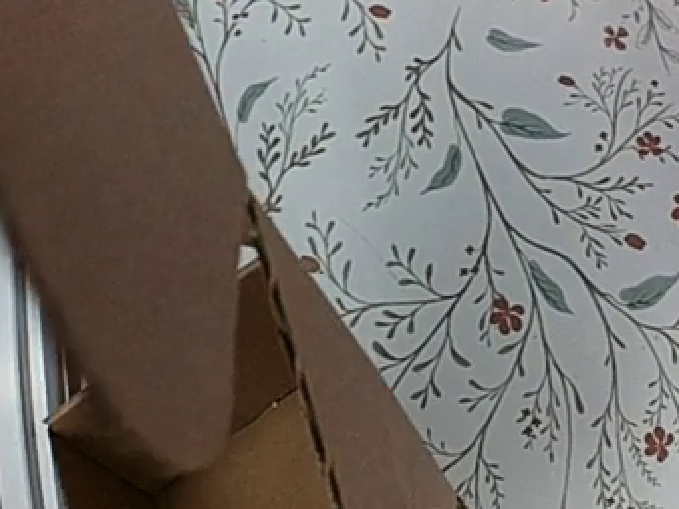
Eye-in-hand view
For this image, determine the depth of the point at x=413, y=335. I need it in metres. Somewhere near 0.294 metres.
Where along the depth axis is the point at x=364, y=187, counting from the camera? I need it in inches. 12.3 inches or so.
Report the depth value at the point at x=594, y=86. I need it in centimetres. Approximately 29.8 centimetres.
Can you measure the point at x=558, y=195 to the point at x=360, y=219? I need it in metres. It's about 0.091 metres.
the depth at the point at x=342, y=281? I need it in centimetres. The camera is 30.5 centimetres from the point at x=342, y=281.
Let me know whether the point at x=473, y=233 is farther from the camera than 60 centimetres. No
